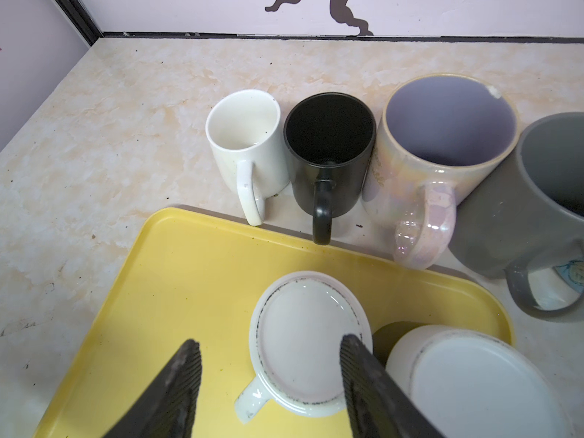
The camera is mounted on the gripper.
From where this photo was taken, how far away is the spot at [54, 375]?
0.249 metres

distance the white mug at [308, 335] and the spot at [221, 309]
0.124 metres

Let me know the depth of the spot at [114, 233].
0.310 metres

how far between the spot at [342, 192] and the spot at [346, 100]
0.081 metres

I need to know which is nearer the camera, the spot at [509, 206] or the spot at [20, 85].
The spot at [509, 206]

